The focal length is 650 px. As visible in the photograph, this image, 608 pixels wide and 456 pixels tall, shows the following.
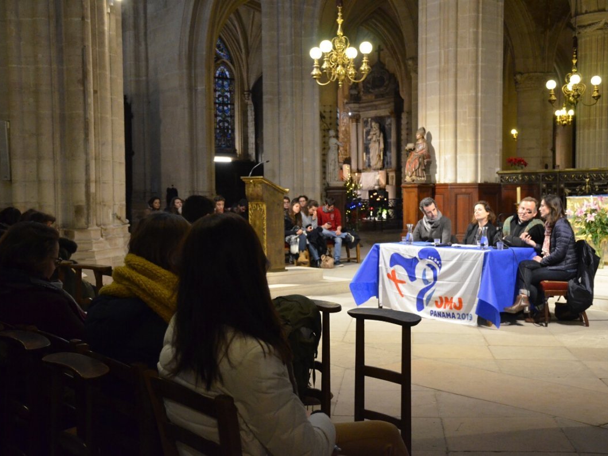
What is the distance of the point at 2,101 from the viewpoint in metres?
7.54

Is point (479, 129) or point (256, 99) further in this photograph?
point (256, 99)

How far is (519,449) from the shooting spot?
10.7 feet

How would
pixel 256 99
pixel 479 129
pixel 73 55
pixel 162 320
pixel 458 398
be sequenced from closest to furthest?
pixel 162 320 → pixel 458 398 → pixel 73 55 → pixel 479 129 → pixel 256 99

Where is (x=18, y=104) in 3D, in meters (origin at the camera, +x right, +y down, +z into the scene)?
(-3.33, -1.43, 7.57)

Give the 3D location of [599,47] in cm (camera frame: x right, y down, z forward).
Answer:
(694, -425, 1520)

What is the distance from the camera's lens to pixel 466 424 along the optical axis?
3652mm

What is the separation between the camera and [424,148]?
1166cm

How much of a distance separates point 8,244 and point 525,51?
21696 millimetres

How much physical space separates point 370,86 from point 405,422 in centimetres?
2660

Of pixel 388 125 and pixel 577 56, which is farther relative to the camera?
pixel 388 125

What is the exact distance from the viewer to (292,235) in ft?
33.5

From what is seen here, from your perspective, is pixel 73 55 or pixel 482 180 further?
pixel 482 180

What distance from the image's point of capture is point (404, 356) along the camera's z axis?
2942 mm

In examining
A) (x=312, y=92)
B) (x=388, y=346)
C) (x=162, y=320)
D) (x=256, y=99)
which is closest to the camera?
(x=162, y=320)

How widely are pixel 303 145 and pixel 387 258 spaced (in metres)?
8.75

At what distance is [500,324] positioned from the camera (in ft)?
21.3

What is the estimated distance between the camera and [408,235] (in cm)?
741

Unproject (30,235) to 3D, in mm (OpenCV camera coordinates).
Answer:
(-1211, 33, 2884)

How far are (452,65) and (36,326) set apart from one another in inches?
395

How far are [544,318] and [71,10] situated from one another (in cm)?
636

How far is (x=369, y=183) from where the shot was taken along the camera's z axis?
28.4 meters

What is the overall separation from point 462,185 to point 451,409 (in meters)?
8.03
